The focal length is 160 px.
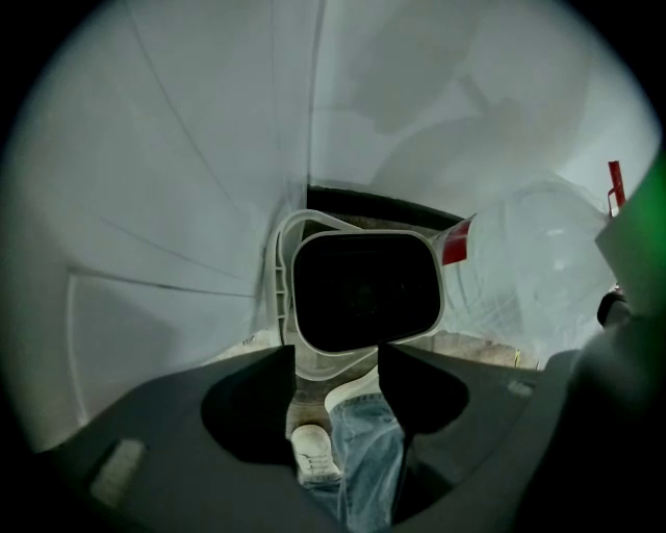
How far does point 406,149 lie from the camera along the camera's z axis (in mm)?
225

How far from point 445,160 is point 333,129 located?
8.50 inches

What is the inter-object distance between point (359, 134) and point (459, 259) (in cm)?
26.1

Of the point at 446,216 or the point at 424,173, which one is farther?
the point at 446,216

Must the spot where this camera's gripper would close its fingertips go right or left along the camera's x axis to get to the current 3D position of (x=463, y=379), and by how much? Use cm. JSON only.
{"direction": "right", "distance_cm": 3.3}

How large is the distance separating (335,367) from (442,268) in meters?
0.335

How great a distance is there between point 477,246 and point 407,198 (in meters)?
0.218

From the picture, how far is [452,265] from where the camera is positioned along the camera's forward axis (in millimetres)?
231

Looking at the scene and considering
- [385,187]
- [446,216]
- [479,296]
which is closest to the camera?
[479,296]

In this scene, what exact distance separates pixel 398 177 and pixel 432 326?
302 millimetres

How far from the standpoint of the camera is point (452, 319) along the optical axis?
0.252m

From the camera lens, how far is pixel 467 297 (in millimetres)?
211

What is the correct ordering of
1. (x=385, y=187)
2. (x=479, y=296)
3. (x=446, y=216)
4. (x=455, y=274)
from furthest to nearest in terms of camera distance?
(x=446, y=216) > (x=385, y=187) > (x=455, y=274) > (x=479, y=296)

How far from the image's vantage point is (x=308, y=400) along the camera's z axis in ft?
1.123

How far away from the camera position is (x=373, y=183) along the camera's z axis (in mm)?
321

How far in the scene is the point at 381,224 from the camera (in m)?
0.449

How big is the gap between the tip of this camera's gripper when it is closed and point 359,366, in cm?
33.6

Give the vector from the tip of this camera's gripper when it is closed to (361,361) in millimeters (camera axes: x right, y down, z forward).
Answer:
(58, 194, 261)

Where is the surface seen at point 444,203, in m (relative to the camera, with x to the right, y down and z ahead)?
(0.289, -0.170, 0.353)

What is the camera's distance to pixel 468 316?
0.724 ft

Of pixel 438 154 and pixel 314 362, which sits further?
pixel 314 362

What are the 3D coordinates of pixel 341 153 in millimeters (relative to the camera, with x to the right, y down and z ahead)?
(10, -207, 249)

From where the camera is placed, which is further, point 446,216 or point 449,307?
point 446,216

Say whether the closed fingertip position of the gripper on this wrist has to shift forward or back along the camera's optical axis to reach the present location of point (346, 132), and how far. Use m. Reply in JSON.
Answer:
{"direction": "forward", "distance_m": 0.097}

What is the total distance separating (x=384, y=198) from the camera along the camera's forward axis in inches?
14.20

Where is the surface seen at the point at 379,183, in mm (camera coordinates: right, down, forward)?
(95, -186, 318)

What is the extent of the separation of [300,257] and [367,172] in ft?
0.746
